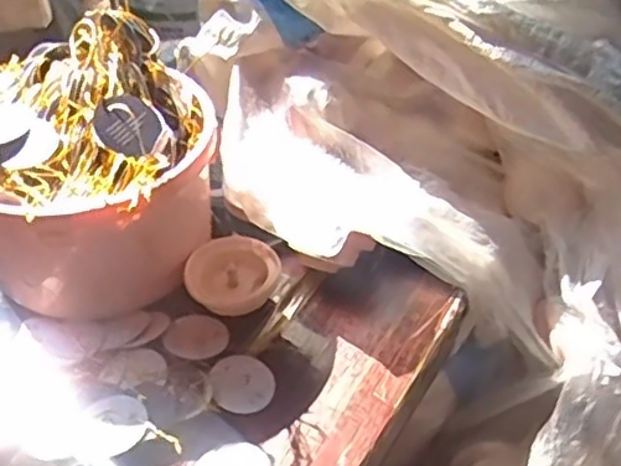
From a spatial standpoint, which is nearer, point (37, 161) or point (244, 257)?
point (37, 161)

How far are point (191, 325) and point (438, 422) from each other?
1.022 feet

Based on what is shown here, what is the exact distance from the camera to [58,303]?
1.995 feet

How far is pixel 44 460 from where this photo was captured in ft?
1.696

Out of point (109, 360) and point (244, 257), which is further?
point (244, 257)

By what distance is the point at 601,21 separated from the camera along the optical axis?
2.179 ft

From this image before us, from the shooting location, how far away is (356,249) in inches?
24.48

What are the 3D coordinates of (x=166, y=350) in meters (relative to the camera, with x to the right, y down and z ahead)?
(-0.114, 0.093, 0.578)

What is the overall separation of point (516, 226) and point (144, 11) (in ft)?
4.805

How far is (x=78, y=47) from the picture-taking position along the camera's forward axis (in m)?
0.643

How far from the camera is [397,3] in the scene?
2.187 feet

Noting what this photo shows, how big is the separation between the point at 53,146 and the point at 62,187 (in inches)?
1.87

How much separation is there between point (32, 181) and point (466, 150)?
0.466 m

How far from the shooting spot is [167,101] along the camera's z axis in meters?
0.630

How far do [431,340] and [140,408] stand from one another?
23.9 centimetres

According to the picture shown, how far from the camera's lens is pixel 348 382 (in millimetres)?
570

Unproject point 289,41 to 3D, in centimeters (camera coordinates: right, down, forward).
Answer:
(-2.2, -20.3, 77.9)

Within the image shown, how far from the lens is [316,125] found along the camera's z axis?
27.95 inches

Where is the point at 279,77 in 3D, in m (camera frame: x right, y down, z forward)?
(-0.032, -0.160, 0.755)

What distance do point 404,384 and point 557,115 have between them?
0.262 metres

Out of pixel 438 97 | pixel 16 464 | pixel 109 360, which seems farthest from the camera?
pixel 438 97

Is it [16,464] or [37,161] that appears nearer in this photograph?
[16,464]

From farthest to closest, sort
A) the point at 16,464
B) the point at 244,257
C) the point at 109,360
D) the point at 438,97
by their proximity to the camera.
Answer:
the point at 438,97 → the point at 244,257 → the point at 109,360 → the point at 16,464
